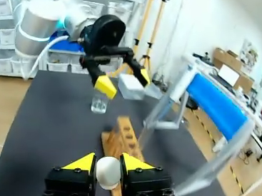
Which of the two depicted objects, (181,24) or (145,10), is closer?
(145,10)

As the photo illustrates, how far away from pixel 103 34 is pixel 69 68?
6.190ft

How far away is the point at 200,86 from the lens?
1.347 feet

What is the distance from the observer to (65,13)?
0.338 meters

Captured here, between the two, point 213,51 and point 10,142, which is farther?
point 213,51

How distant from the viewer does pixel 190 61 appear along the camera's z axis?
2354mm

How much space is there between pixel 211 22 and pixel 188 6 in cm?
72.1

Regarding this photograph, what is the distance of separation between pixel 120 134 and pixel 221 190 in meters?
0.426

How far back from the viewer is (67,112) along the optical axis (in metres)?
0.508

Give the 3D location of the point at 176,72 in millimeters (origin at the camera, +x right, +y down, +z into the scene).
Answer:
(957, -522, 3062)

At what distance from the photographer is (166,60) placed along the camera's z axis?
2830 mm

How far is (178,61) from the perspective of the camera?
2920mm

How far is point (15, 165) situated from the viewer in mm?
272

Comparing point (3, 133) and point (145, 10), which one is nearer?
point (3, 133)

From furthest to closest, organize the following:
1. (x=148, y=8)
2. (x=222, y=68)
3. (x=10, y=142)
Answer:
(x=222, y=68), (x=148, y=8), (x=10, y=142)

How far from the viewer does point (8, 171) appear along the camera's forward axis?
24.7cm

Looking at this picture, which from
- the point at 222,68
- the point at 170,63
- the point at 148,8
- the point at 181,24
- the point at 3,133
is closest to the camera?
the point at 3,133

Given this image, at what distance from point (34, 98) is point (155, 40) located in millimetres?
2428

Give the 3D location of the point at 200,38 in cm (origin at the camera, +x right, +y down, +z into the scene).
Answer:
(148.3, -123.5, 274.7)

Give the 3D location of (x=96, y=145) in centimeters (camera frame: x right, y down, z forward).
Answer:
(-10.1, 14.3, 43.3)

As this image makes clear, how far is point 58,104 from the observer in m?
0.528

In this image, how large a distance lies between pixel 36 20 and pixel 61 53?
1.978 meters

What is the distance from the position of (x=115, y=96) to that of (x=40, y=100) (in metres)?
0.336
